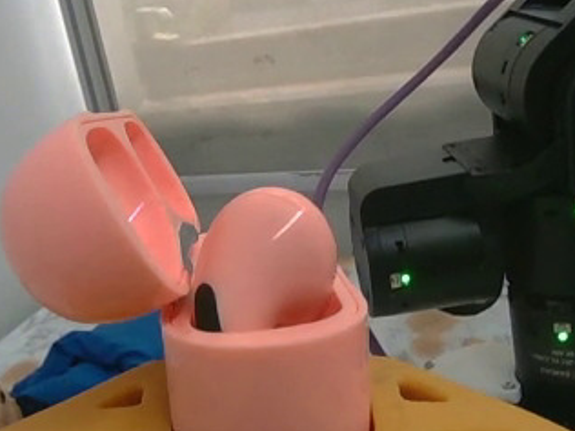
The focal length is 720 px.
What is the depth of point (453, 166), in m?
0.326
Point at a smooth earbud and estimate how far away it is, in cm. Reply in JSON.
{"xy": [264, 260], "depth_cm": 7.2}
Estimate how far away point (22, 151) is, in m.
0.873
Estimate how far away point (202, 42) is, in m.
0.934
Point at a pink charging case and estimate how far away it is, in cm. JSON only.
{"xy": [99, 220], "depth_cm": 6.6}
